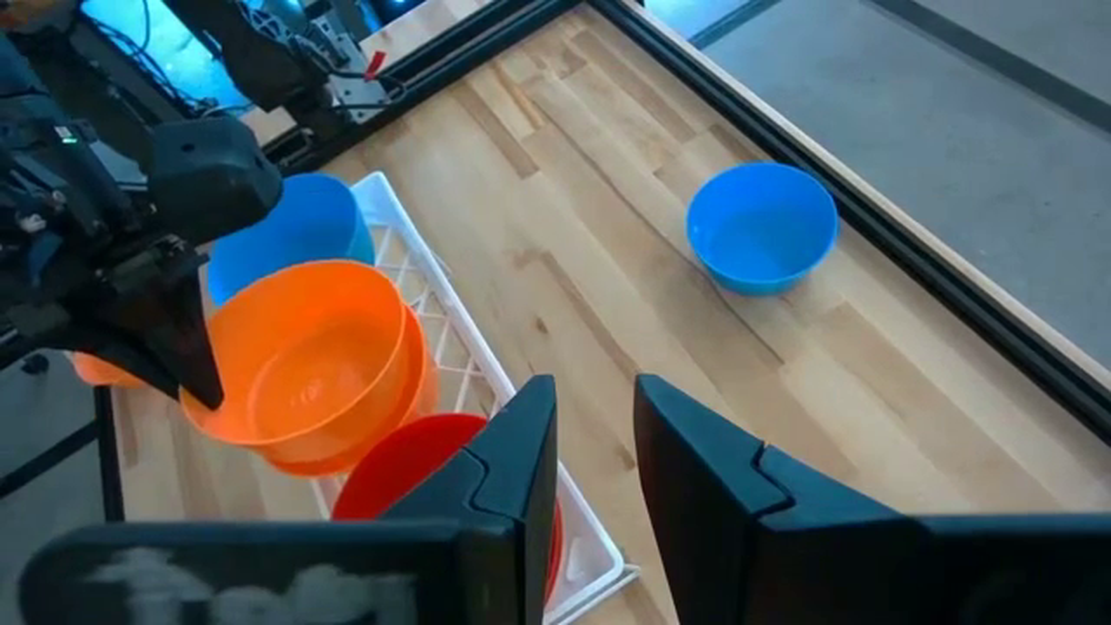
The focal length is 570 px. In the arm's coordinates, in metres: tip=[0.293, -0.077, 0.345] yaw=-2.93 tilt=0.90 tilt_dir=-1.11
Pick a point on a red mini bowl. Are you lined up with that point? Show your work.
Red mini bowl: pixel (410, 453)
Spot straight below the gripper: (714, 561)
Error right in the picture: about -0.141 m
Error up in the picture: about 0.042 m
Picture right, in the arm's axes = (cos(yaw), sin(yaw)) = (cos(-2.93), sin(-2.93)) = (-0.978, -0.210)
Picture up, in the arm's axes = (-sin(yaw), cos(yaw)) = (0.210, -0.978)
Move = error right * picture right + error up * picture up = -0.141 * (-0.978, -0.210) + 0.042 * (0.210, -0.978) = (0.147, -0.011) m
New position = tip + move = (0.293, -0.077) + (0.147, -0.011) = (0.440, -0.088) m
Length of the move = sqrt(0.147^2 + (-0.011)^2) = 0.147 m
Lined up (within 0.02 m)? 0.147 >= 0.02, so no
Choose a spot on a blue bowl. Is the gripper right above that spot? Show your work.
Blue bowl: pixel (761, 216)
Spot straight below the gripper: (714, 561)
Error right in the picture: about 0.080 m
Error up in the picture: about 0.281 m
Picture right, in the arm's axes = (cos(yaw), sin(yaw)) = (cos(-2.93), sin(-2.93)) = (-0.978, -0.210)
Picture up, in the arm's axes = (-sin(yaw), cos(yaw)) = (0.210, -0.978)
Move = error right * picture right + error up * picture up = 0.080 * (-0.978, -0.210) + 0.281 * (0.210, -0.978) = (-0.019, -0.292) m
New position = tip + move = (0.293, -0.077) + (-0.019, -0.292) = (0.274, -0.369) m
Length of the move = sqrt((-0.019)^2 + (-0.292)^2) = 0.293 m
Lined up (within 0.02 m)? 0.293 >= 0.02, so no
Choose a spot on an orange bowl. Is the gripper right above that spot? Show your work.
Orange bowl: pixel (318, 337)
Spot straight below the gripper: (714, 561)
Error right in the picture: about -0.204 m
Error up in the picture: about 0.112 m
Picture right, in the arm's axes = (cos(yaw), sin(yaw)) = (cos(-2.93), sin(-2.93)) = (-0.978, -0.210)
Picture up, in the arm's axes = (-sin(yaw), cos(yaw)) = (0.210, -0.978)
Move = error right * picture right + error up * picture up = -0.204 * (-0.978, -0.210) + 0.112 * (0.210, -0.978) = (0.223, -0.067) m
New position = tip + move = (0.293, -0.077) + (0.223, -0.067) = (0.516, -0.144) m
Length of the move = sqrt(0.223^2 + (-0.067)^2) = 0.233 m
Lined up (within 0.02 m)? 0.233 >= 0.02, so no
